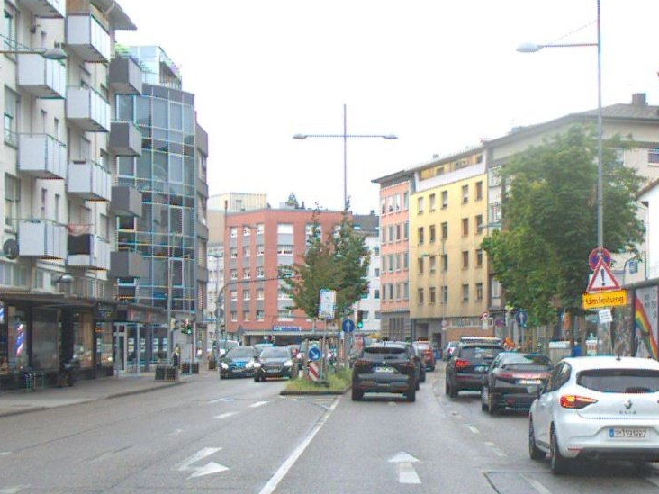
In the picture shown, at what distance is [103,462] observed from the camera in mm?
19166

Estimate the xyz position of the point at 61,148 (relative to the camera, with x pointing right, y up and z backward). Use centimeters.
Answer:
(-957, 333, -5318)

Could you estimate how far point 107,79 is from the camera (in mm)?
67682

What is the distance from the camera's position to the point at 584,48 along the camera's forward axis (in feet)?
121

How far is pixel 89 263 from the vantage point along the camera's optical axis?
58.6 m

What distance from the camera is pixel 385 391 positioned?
133 feet

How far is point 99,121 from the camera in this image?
5993cm

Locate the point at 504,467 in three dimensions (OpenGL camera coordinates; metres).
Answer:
(2.31, -2.76, -18.88)

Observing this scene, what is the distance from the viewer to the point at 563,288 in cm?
3946

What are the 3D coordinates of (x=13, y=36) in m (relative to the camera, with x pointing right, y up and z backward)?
(-10.93, 6.91, -51.62)

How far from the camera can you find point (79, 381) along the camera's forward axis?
57.2 metres

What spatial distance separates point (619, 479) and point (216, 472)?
4.89 metres

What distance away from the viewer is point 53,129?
56.7m
